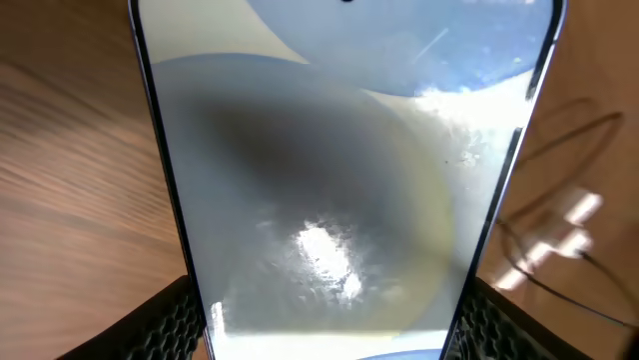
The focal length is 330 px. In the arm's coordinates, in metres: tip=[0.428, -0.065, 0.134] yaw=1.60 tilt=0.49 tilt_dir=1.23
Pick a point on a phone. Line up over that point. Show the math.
Phone: pixel (329, 180)
Where the gripper would land: (317, 295)
Offset right in the picture ≈ 0.003 m
Offset up in the picture ≈ 0.042 m
Picture right, in the arm's axes = (cos(yaw), sin(yaw)) = (cos(1.60), sin(1.60)) = (-0.029, 1.000)
Picture up, in the arm's axes = (-sin(yaw), cos(yaw)) = (-1.000, -0.029)
Move = offset right × picture right + offset up × picture up = 0.003 × (-0.029, 1.000) + 0.042 × (-1.000, -0.029) = (-0.042, 0.002) m
Target = tip + move = (0.428, -0.065) + (-0.042, 0.002) = (0.386, -0.063) m
Distance to move = √((-0.042)² + 0.002²) = 0.042 m
Lined up already (within 0.02 m)? 0.042 ≥ 0.02, so no
